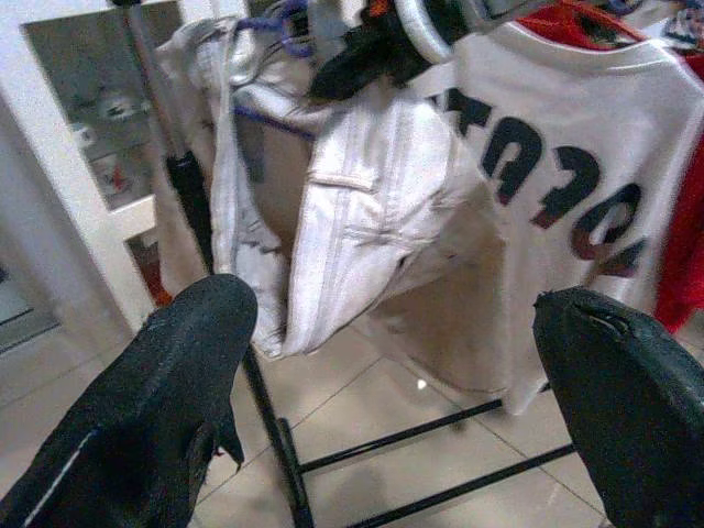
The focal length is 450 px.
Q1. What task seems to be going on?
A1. Handling clothes on a rack

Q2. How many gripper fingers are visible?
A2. There are two gripper fingers visible.

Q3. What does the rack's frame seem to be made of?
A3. Dark metal tubing

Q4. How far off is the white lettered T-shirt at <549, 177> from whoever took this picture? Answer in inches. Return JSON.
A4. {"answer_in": 19.6}

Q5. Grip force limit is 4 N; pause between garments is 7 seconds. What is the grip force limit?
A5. 4 N

